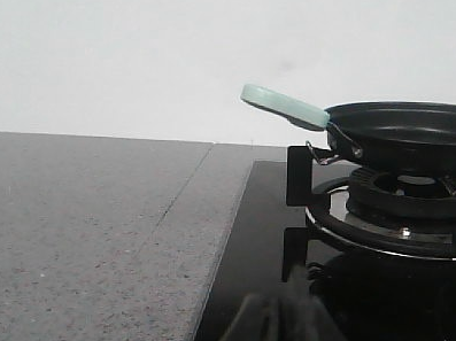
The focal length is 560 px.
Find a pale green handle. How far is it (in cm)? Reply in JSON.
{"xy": [284, 105], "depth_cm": 35.8}
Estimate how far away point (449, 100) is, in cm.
70.5
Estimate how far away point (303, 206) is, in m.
0.458
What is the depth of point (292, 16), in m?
0.674
